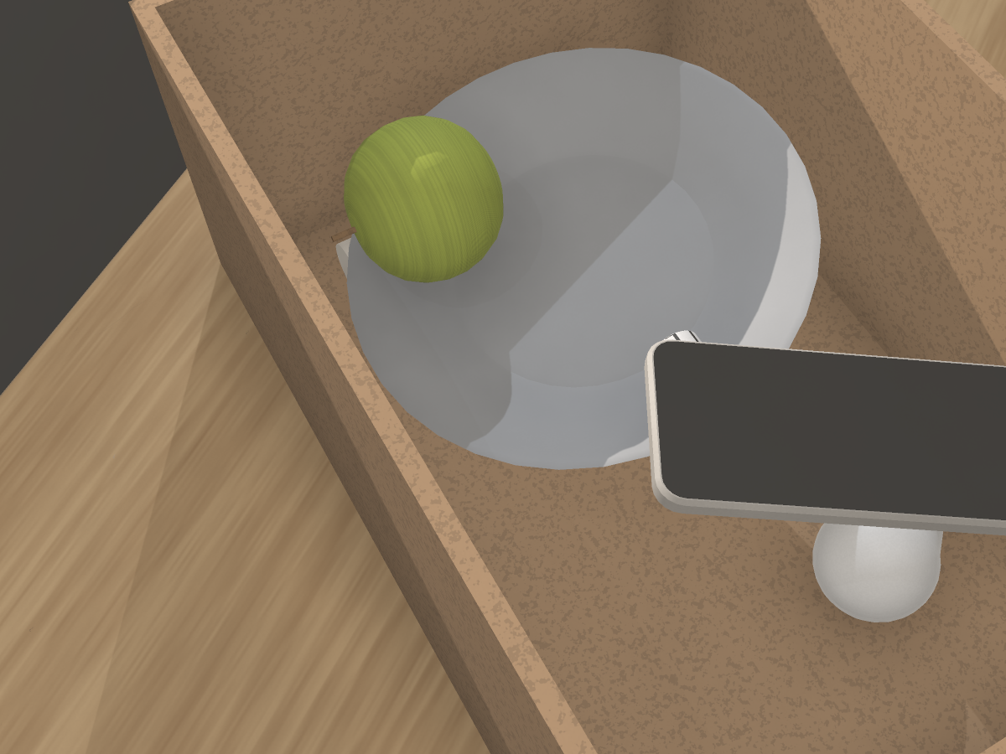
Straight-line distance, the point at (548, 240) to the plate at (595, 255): 2.2 cm.
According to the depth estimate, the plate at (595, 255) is 51.8 cm from the camera.
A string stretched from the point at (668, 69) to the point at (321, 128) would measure 15.8 cm.
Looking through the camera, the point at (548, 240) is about 52.5 cm away.
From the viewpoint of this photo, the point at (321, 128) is 55.6 cm away.
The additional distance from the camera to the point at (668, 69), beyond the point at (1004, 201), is 6.9 cm.
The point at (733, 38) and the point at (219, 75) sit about 23.9 cm from each other.
